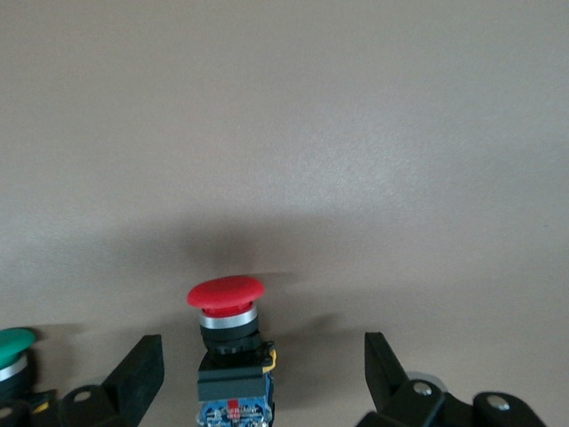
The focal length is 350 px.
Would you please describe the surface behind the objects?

A plain, greyish-beige surface

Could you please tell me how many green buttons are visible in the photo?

There is one green button visible.

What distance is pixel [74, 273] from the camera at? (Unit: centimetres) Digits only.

19.5

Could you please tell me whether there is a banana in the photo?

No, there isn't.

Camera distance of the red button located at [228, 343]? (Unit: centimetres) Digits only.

17.4

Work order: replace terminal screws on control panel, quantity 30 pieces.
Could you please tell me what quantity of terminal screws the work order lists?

The work order lists 30 pieces.

